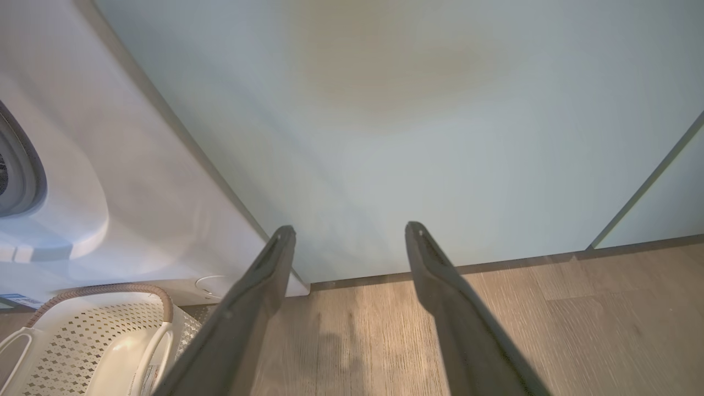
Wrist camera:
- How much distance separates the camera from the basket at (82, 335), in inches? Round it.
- 18 inches.
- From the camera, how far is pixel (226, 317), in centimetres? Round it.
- 7 centimetres.
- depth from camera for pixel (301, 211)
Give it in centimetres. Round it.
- 27 centimetres.
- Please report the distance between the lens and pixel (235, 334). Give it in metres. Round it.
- 0.06 metres.
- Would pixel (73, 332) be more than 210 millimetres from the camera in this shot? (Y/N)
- Y.
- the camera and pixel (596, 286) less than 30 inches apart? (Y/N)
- Y.
